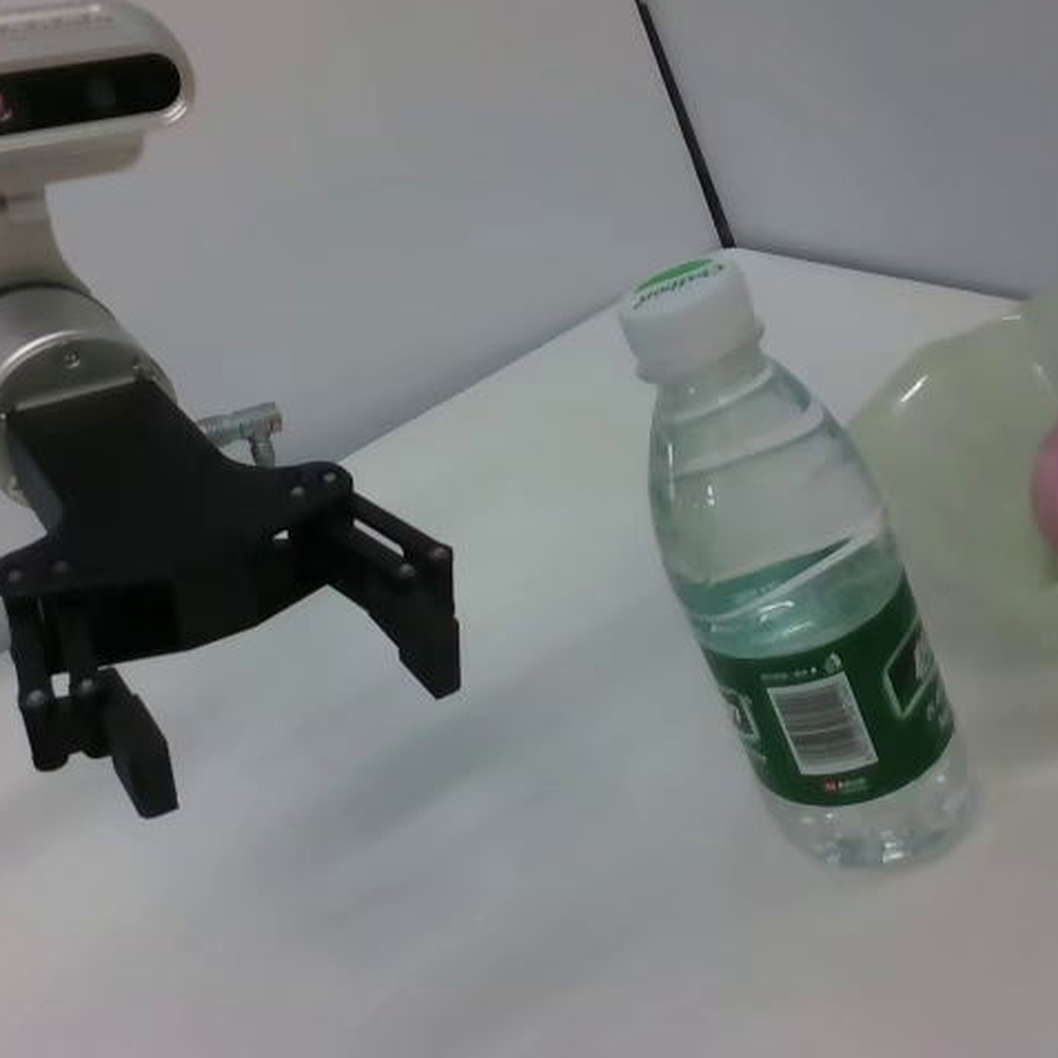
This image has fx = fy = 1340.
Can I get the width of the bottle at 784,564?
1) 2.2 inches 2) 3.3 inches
1
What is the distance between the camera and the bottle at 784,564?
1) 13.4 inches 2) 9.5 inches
1
